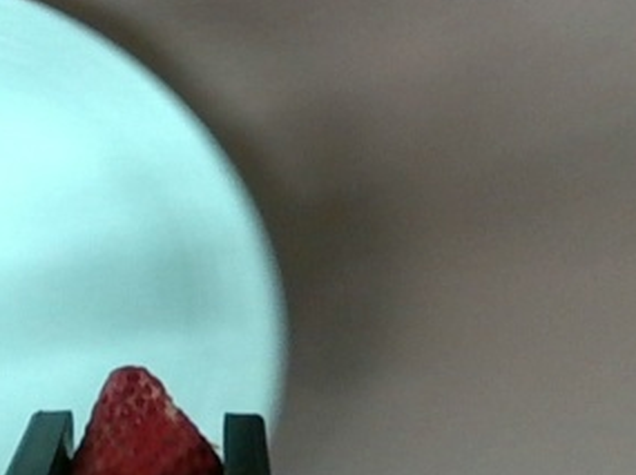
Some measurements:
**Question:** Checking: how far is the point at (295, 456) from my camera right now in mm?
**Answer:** I'd estimate 272 millimetres.

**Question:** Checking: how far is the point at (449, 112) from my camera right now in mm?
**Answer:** I'd estimate 233 millimetres.

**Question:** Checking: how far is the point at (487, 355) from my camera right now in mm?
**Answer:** I'd estimate 263 millimetres.

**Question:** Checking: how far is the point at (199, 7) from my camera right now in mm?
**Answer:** I'd estimate 215 millimetres.

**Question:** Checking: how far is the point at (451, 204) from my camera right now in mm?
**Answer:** I'd estimate 243 millimetres.

